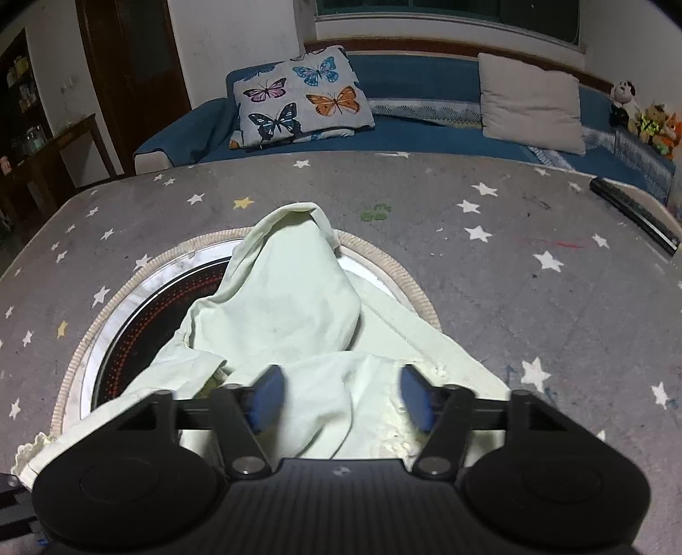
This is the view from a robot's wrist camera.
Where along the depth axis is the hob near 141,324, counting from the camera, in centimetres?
23.4 centimetres
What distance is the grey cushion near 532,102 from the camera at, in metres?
1.125 metres
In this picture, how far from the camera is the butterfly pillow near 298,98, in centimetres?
123.1 centimetres
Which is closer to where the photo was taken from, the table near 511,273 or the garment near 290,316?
the garment
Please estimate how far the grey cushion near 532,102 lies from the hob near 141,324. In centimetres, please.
172.3 centimetres
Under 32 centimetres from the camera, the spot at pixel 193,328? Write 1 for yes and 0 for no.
1
